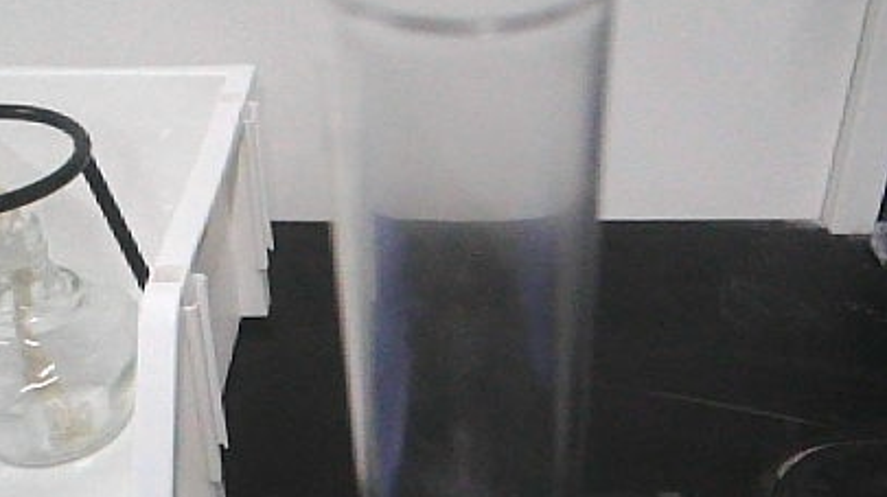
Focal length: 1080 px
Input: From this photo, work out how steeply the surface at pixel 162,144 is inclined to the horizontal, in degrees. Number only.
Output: 79
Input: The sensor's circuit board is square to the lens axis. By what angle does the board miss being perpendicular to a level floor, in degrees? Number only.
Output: 32
